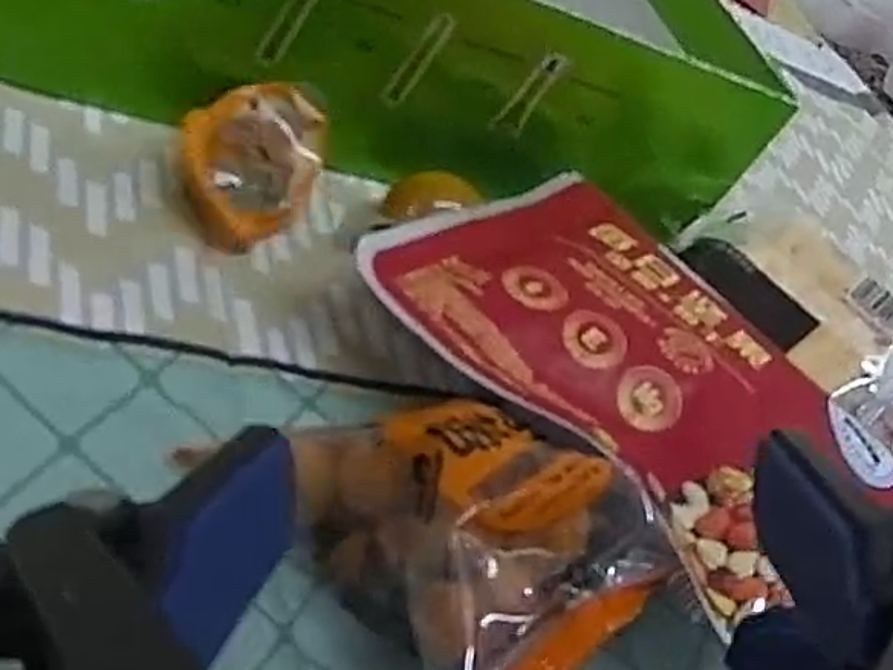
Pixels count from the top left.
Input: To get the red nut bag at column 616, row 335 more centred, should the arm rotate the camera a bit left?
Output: no
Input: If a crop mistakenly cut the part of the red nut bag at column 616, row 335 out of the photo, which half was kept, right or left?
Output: left
